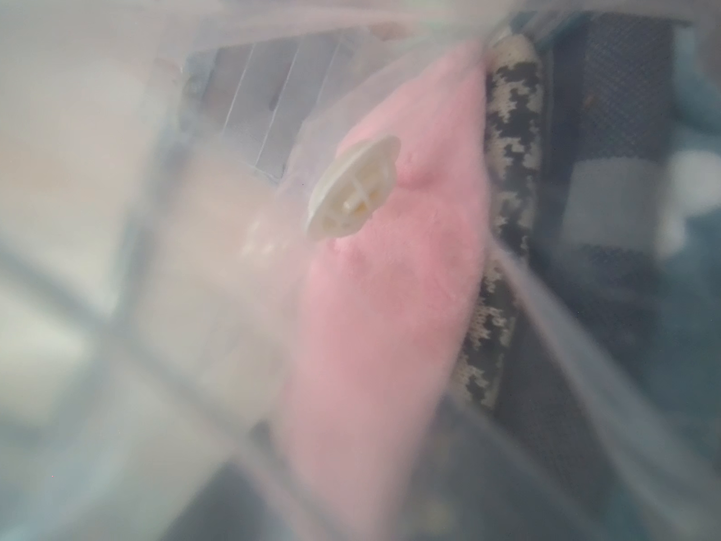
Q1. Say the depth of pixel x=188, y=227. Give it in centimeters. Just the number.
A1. 63.0

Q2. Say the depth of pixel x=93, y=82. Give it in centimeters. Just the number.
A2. 56.6

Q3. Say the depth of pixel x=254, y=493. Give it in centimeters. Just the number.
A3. 7.5

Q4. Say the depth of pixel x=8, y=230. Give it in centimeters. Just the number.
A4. 56.6

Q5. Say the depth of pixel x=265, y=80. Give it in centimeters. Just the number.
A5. 56.7

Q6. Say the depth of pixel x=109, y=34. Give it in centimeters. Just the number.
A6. 56.3

